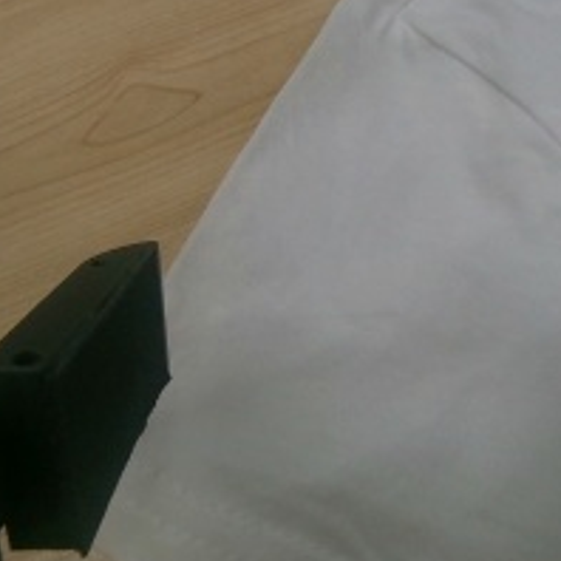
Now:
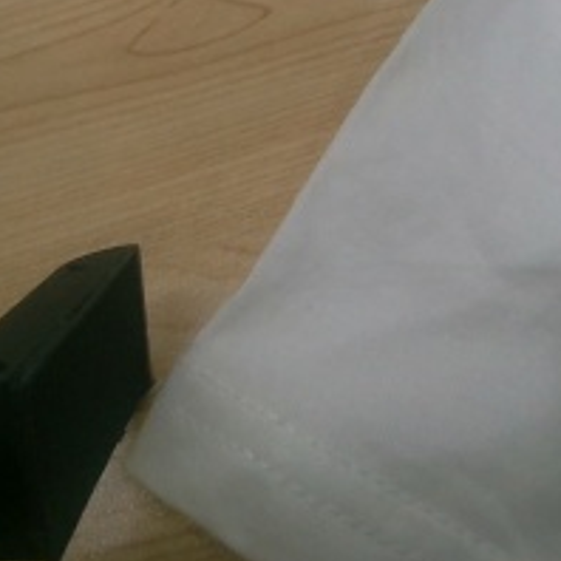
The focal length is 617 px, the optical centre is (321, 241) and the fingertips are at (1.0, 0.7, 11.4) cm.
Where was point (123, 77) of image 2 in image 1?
[80, 166]
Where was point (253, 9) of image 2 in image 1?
[186, 95]
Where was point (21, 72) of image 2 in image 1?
out of view
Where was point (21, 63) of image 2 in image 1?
out of view
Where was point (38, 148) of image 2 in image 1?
[14, 234]
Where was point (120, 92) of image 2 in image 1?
[78, 179]
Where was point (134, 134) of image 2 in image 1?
[92, 215]
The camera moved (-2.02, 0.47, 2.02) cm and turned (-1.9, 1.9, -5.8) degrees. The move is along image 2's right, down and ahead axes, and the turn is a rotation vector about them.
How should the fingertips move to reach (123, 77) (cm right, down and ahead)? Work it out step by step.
Same point in image 1: (80, 166)
Lens distortion: small
Without the rotation = (80, 166) rotated by (1.9, -1.9, 5.8) degrees = (65, 118)
Parallax in x = 65 - 123 = -58 px
Pixels from centre = 65 - 321 = -256 px
Depth = (focal length * move right - pixels from centre * move ahead) / parallax = (617 * (-2.02) - (-256) * 2.02) / (-58) = (-1246.34 - (-517.12)) / (-58) = -729.22 / (-58) = 12.6 cm
Right of the camera = (x - centre x) * depth / focal length = (123 - 321) * 12.6 / 617 = -4.0 cm
Down from the camera = (y - centre y) * depth / focal length = (77 - 241) * 12.6 / 617 = -3.3 cm
From the fingertips = (right, down, depth) - fingertips = (-4.0, -3.3, 12.6) - (1.0, 0.7, 11.4) = (-5.0, -4.0, 1.2) cm
Is that point where the fingertips would close? no
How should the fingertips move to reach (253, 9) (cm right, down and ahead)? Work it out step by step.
Same point in image 1: (186, 95)
Lens distortion: small
Without the rotation = (186, 95) rotated by (1.9, -1.9, 5.8) degrees = (180, 58)
Parallax in x = 180 - 253 = -73 px
Pixels from centre = 180 - 321 = -141 px
Depth = (focal length * move right - pixels from centre * move ahead) / parallax = (617 * (-2.02) - (-141) * 2.02) / (-73) = (-1246.34 - (-284.82)) / (-73) = -961.52 / (-73) = 13.2 cm
Right of the camera = (x - centre x) * depth / focal length = (253 - 321) * 13.2 / 617 = -1.5 cm
Down from the camera = (y - centre y) * depth / focal length = (9 - 241) * 13.2 / 617 = -5.0 cm
From the fingertips = (right, down, depth) - fingertips = (-1.5, -5.0, 13.2) - (1.0, 0.7, 11.4) = (-2.5, -5.7, 1.8) cm
Is that point where the fingertips would close? no
